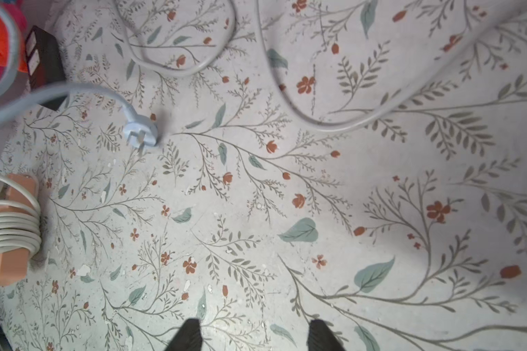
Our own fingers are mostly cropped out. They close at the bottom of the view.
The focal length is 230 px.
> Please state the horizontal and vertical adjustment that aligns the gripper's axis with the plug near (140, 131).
140 millimeters to the left and 35 millimeters up.
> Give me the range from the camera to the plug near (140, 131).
281 millimeters.
